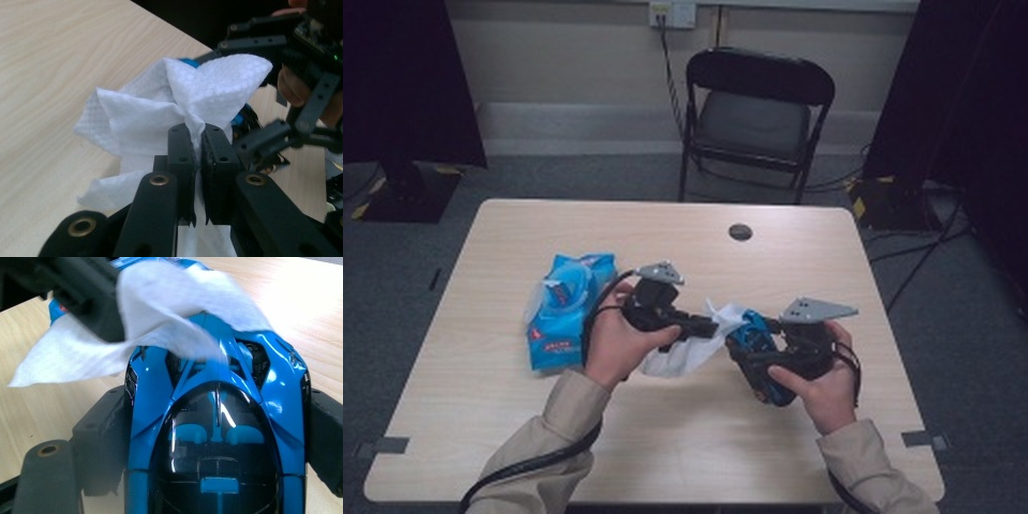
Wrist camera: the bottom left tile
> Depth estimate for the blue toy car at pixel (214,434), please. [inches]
Depth: 2.7 inches.
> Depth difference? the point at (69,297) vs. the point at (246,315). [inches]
1.2 inches.
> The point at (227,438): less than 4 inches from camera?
yes
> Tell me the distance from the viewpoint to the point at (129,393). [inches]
About 3.1 inches.
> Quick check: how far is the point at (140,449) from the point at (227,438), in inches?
The distance is about 1.0 inches.
